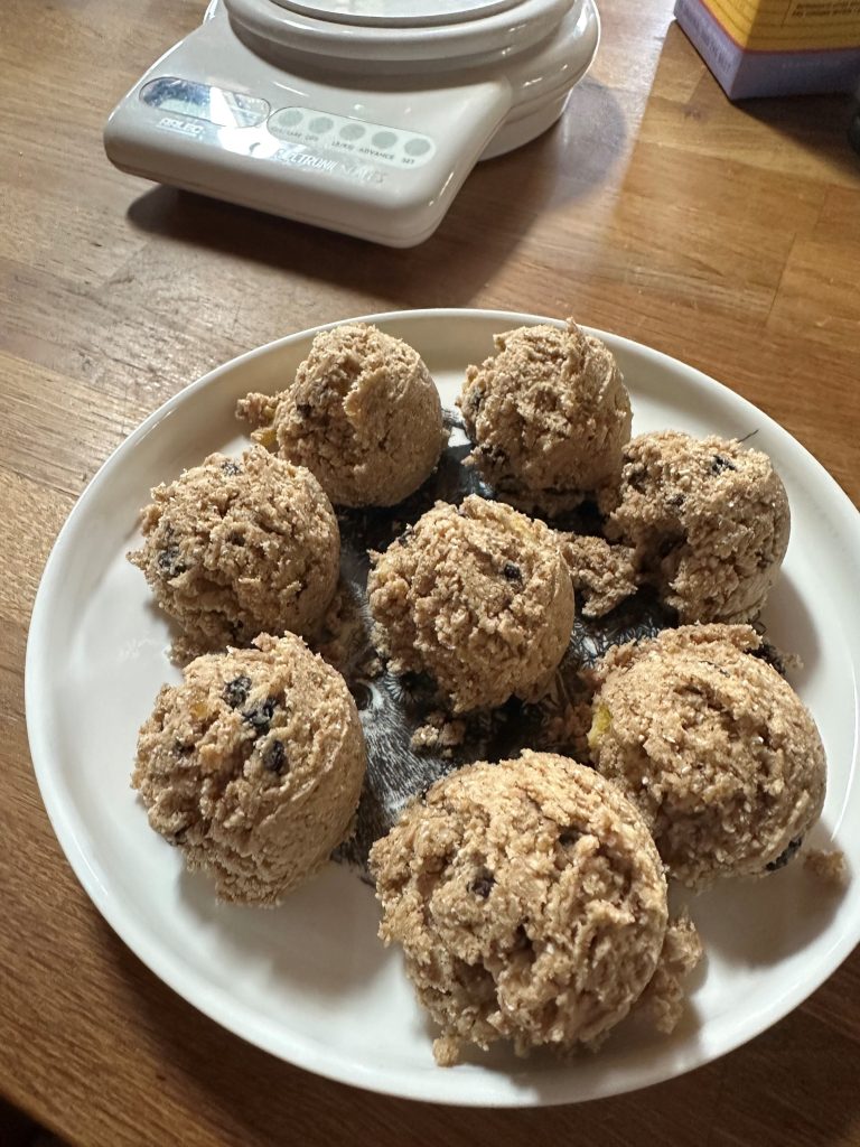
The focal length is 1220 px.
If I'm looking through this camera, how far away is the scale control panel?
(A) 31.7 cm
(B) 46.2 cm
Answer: B
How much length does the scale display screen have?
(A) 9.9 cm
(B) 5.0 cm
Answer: B
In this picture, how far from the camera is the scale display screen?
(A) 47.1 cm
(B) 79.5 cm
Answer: A
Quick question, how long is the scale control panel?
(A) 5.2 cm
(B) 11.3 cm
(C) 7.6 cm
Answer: B
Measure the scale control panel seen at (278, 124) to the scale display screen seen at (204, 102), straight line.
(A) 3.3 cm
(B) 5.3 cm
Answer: A
